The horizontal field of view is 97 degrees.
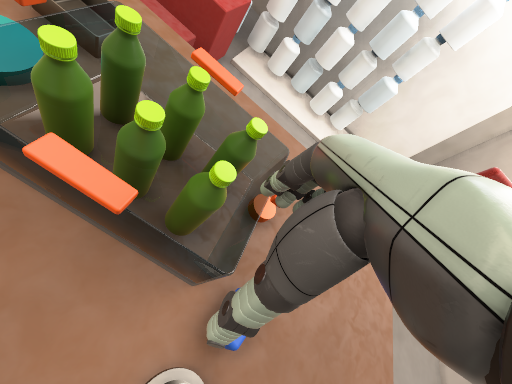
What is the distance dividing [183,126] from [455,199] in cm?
34.0

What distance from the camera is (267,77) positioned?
89.76 inches

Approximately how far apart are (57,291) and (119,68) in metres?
0.293

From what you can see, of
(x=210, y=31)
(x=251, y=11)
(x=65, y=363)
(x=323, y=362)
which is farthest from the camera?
(x=251, y=11)

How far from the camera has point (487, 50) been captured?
191.4cm

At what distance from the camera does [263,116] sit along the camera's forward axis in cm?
64.0

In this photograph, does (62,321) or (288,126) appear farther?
(288,126)

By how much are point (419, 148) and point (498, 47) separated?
3.445ft

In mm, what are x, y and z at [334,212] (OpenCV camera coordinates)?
(31, 8, 91)

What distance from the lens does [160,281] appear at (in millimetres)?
339

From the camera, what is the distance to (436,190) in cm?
6.6

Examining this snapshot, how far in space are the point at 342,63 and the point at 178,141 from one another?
2.562 metres

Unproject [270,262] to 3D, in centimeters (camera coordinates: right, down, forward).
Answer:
(0.7, 3.4, 11.1)

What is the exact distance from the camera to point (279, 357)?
0.387m

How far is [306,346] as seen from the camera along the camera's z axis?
0.422 metres

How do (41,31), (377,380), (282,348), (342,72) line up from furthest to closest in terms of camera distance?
1. (342,72)
2. (377,380)
3. (282,348)
4. (41,31)

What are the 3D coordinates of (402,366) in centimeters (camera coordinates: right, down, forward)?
(110.2, 131.2, 171.3)

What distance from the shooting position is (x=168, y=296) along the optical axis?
33.6 cm

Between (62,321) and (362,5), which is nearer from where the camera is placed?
(62,321)

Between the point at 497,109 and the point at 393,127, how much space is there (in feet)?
2.775

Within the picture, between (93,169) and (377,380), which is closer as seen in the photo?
(93,169)

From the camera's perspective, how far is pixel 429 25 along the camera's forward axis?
6.354 ft

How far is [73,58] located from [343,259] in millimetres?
302
